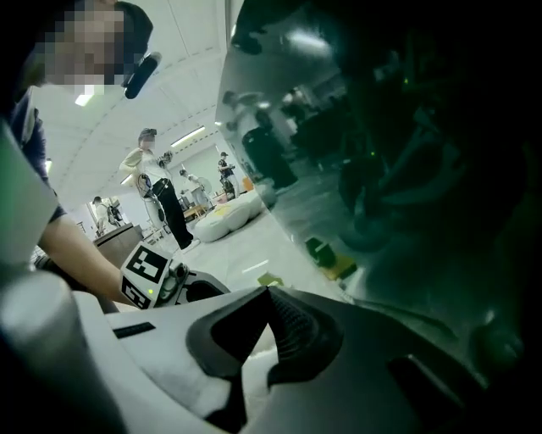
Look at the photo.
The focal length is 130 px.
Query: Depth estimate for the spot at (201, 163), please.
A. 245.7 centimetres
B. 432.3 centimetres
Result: B.
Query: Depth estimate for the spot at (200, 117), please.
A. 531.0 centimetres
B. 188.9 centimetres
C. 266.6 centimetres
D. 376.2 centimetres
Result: C.
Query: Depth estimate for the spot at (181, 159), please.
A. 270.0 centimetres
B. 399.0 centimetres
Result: B.
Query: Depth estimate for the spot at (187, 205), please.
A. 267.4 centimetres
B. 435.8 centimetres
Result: B.
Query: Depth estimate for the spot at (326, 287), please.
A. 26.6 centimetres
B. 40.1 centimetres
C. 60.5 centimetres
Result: B.
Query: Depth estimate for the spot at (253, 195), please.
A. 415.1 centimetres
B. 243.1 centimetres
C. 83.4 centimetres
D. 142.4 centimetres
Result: D.
